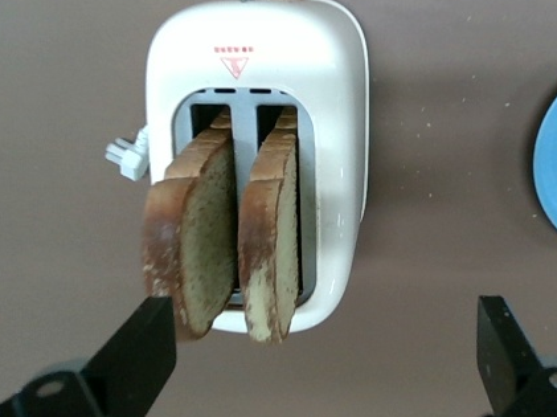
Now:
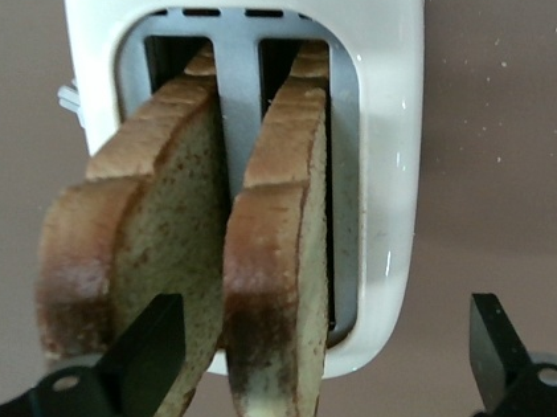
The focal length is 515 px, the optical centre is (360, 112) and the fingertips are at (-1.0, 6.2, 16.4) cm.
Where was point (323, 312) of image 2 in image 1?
[293, 264]
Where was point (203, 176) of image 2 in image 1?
[221, 187]
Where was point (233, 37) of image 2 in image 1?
[242, 104]
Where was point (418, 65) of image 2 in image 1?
[352, 119]
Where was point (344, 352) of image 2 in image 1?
[308, 308]
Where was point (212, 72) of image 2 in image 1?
[228, 126]
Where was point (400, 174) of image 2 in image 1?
[340, 182]
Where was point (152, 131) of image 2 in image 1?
[198, 155]
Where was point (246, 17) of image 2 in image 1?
[250, 93]
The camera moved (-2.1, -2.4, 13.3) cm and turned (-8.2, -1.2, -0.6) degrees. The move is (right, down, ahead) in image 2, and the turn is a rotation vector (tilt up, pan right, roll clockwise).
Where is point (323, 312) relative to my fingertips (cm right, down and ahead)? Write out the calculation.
In image 1: (293, 264)
Lens distortion: small
With the camera's turn undone = (293, 264) rotated by (8.2, 1.2, 0.6) degrees = (305, 186)
Parallax in y = 186 - 312 = -126 px
Pixels from centre = 186 - 112 = 74 px
Depth = (focal length × move down - pixels from centre × move ahead) / parallax = (515 × (-2.4) - 74 × 13.3) / (-126) = (-1236 - 984.2) / (-126) = -2220.2 / (-126) = 17.6 cm
Right of the camera = (x - centre x) × depth / focal length = (323 - 360) × 17.6 / 515 = -1.3 cm
Down from the camera = (y - centre y) × depth / focal length = (312 - 112) × 17.6 / 515 = 6.8 cm
From the fingertips = (right, down, depth) - fingertips = (-1.3, 6.8, 17.6) - (-1.0, 6.2, 16.4) = (-0.3, 0.6, 1.2) cm
Between the fingers? maybe
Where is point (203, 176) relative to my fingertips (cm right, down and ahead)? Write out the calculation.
In image 1: (221, 187)
Lens distortion: small
With the camera's turn undone = (221, 187) rotated by (8.2, 1.2, 0.6) degrees = (233, 111)
Parallax in y = 111 - 176 = -65 px
Pixels from centre = 111 - 112 = -1 px
Depth = (focal length × move down - pixels from centre × move ahead) / parallax = (515 × (-2.4) - (-1) × 13.3) / (-65) = (-1236 - (-13.3)) / (-65) = -1222.7 / (-65) = 18.8 cm
Right of the camera = (x - centre x) × depth / focal length = (203 - 360) × 18.8 / 515 = -5.7 cm
Down from the camera = (y - centre y) × depth / focal length = (176 - 112) × 18.8 / 515 = 2.3 cm
From the fingertips = (right, down, depth) - fingertips = (-5.7, 2.3, 18.8) - (-1.0, 6.2, 16.4) = (-4.7, -3.9, 2.4) cm
Between the fingers? no
